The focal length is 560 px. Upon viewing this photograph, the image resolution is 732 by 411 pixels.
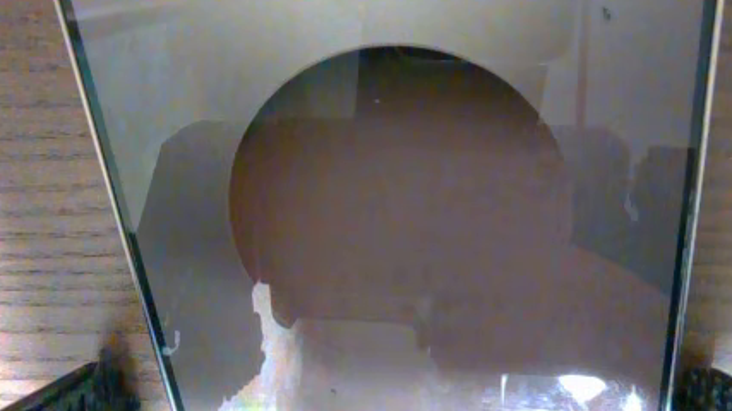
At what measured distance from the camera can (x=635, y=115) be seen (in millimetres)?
72

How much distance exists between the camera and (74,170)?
0.087m

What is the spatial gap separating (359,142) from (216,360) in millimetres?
44

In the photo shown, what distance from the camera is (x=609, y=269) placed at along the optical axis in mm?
81

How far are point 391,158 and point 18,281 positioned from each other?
2.55 inches

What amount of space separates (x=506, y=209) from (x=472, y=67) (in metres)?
0.021

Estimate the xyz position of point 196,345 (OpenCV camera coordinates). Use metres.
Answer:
(-0.027, 0.022, 0.093)

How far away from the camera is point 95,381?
3.49 inches

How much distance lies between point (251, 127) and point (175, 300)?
3.1 cm

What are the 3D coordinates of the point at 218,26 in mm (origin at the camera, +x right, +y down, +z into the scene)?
(-19, -23, 74)

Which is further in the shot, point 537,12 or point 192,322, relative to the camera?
point 192,322

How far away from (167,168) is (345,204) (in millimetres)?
26

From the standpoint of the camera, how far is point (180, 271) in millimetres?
88

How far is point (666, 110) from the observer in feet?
0.234

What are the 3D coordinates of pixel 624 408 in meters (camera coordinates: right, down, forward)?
(0.043, 0.034, 0.088)

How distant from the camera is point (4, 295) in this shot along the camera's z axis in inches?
3.79

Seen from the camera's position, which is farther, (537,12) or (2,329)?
(2,329)

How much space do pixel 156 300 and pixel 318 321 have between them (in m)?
0.025

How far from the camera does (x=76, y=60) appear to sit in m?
0.078

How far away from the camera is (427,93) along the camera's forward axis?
0.075m
